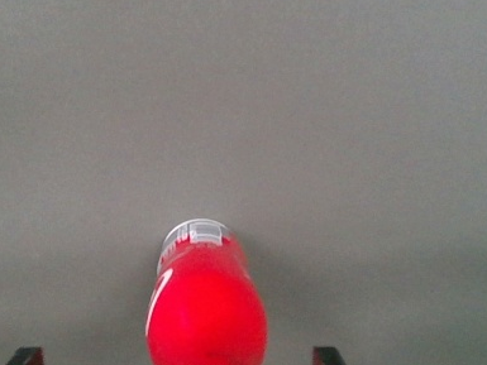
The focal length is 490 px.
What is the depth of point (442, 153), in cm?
30.9
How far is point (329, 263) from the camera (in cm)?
32.3
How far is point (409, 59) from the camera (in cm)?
29.7
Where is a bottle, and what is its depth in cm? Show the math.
Position in the image: (206, 323)
Opposite edges: (151, 356), (263, 356)
Size in pixels = 263 - 151 = 112 px
Physical size ≈ 4.3 cm
Distance from the camera = focal length * physical size / size in pixels = 490 * 4.3 / 112 = 18.8 cm
